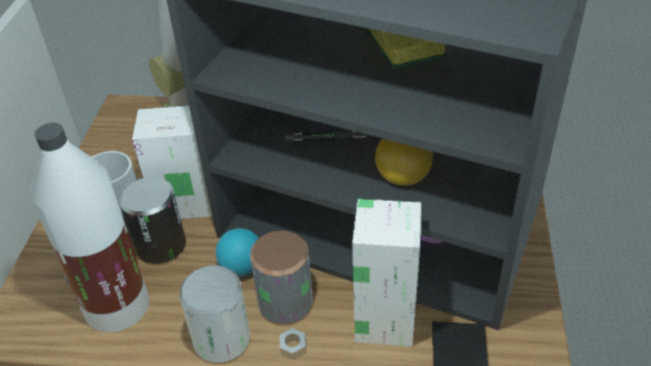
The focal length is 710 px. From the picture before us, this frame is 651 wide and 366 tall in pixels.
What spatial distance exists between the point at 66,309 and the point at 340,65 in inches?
19.75

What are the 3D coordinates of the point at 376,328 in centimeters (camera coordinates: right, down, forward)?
(6.4, 18.2, 89.8)

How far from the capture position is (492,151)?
75.1cm

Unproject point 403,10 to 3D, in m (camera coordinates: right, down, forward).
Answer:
(0.078, -0.171, 0.699)

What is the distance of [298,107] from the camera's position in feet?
2.685

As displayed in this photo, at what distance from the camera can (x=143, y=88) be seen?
2.481m

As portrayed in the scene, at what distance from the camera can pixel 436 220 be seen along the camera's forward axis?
87.0 centimetres

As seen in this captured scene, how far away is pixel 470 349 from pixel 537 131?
33.3 centimetres

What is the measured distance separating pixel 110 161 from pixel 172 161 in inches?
5.14

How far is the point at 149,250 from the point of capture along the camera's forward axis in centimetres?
100.7

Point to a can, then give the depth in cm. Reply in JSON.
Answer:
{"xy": [216, 313], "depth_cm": 83.8}

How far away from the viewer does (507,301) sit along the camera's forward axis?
95.5 cm

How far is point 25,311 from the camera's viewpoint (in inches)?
38.67

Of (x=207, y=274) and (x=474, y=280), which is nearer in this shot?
(x=207, y=274)

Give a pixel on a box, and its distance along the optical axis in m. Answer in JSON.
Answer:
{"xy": [385, 271], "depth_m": 0.818}

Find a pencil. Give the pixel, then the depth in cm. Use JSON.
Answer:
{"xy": [324, 136], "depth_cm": 98.1}

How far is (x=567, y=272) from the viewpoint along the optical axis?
1831 mm

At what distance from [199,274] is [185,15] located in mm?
311
